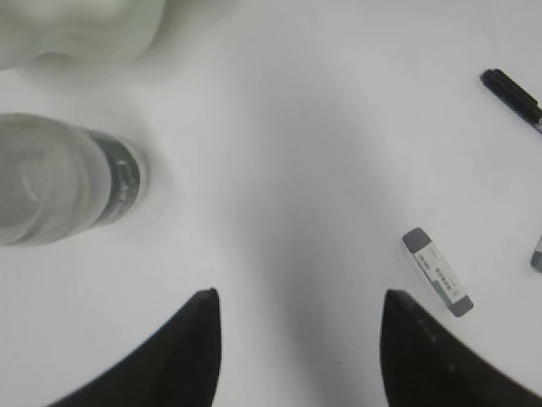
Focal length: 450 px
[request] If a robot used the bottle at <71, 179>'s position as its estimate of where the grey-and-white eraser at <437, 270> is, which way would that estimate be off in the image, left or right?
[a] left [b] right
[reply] a
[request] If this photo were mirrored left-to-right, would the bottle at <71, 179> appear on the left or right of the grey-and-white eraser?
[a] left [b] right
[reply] b
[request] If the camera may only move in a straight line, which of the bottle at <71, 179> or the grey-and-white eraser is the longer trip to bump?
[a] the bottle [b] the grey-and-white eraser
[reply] b
